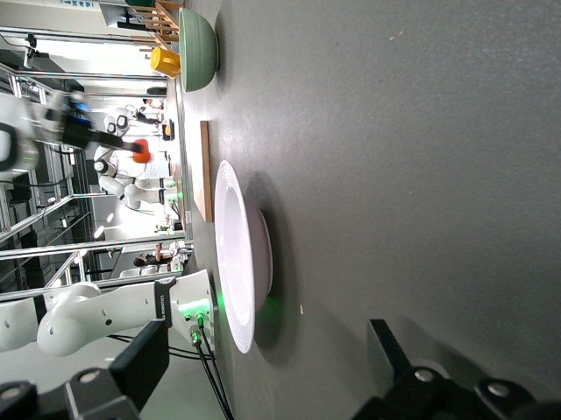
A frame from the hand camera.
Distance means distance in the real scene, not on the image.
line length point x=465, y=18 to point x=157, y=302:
892 mm
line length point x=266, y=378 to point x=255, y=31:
402 mm
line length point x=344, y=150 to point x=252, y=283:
151 mm
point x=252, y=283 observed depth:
297 mm
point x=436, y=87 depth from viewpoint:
132 mm
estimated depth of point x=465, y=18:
117 mm
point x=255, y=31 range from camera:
353 mm
